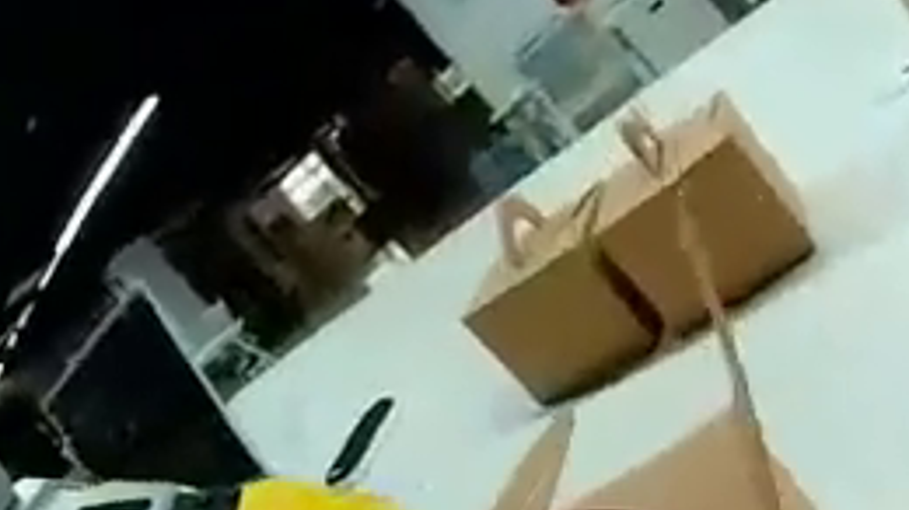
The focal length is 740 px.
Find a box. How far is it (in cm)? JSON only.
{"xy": [707, 158], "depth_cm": 36.9}
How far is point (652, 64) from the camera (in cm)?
318.4
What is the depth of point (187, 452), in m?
0.716
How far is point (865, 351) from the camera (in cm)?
27.8
